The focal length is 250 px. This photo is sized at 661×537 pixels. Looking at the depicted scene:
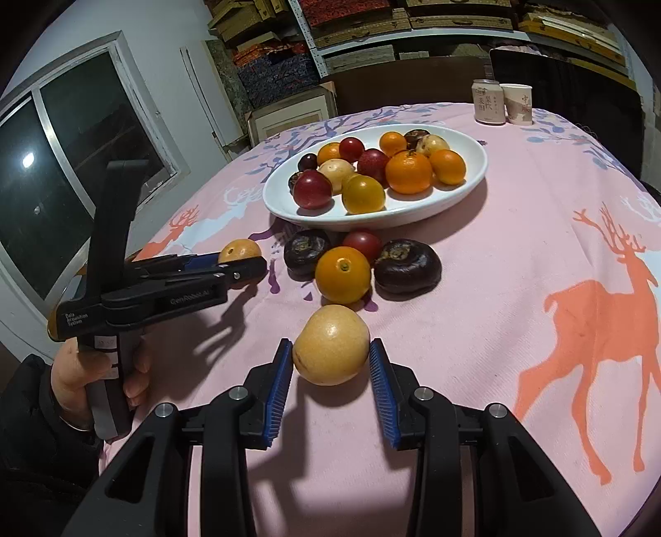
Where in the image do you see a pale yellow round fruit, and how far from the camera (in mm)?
[330, 345], 110 mm

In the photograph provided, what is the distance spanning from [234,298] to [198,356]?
0.063 metres

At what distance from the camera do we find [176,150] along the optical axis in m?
1.120

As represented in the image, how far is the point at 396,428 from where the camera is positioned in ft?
0.212

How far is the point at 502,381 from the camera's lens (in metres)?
0.103

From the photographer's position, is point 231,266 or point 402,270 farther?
point 231,266

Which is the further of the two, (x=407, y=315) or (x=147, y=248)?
(x=147, y=248)

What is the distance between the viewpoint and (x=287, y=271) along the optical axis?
220 millimetres

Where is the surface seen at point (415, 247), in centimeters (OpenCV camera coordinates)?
(5.6, -2.3, 16.3)

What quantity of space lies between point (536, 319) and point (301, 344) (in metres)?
0.135

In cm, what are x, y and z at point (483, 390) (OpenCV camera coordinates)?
(7.7, 5.5, 10.5)

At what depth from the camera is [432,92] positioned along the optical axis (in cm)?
94.9

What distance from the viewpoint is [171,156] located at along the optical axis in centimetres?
113.2

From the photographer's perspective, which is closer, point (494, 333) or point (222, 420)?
point (222, 420)

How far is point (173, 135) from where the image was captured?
1062mm

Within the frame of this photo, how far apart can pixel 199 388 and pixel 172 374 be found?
0.040 meters

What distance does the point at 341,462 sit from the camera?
10.4 cm

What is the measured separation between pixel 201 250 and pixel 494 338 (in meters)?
0.323
